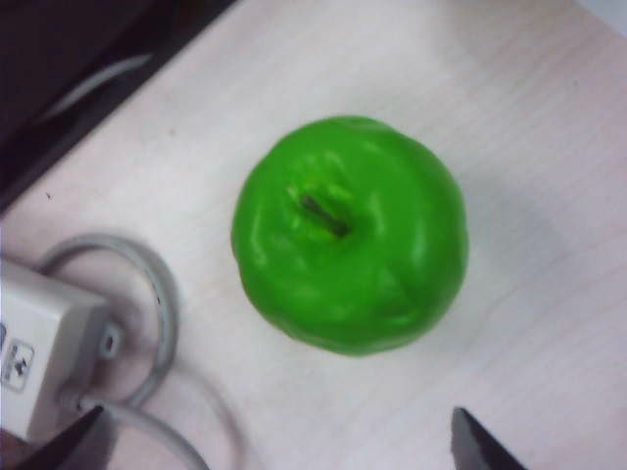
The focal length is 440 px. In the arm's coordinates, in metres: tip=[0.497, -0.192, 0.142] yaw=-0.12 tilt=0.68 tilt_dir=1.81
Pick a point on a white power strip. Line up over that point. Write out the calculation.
White power strip: pixel (57, 328)
Where the gripper would land: (363, 354)
Gap right in the image ≈ -0.114 m
Gap up in the image ≈ 0.009 m
Image right, in the arm's axes = (cos(yaw), sin(yaw)) = (cos(-0.12), sin(-0.12)) = (0.993, -0.120)
Image up, in the arm's axes = (-sin(yaw), cos(yaw)) = (0.120, 0.993)
Move = gap right · image right + gap up · image up = -0.114 · (0.993, -0.120) + 0.009 · (0.120, 0.993) = (-0.112, 0.023) m
New position = tip + move = (0.497, -0.192) + (-0.112, 0.023) = (0.385, -0.169) m
Distance to move = √((-0.112)² + 0.023²) = 0.114 m
Lined up to begin with (within 0.02 m)? 0.114 ≥ 0.02, so no
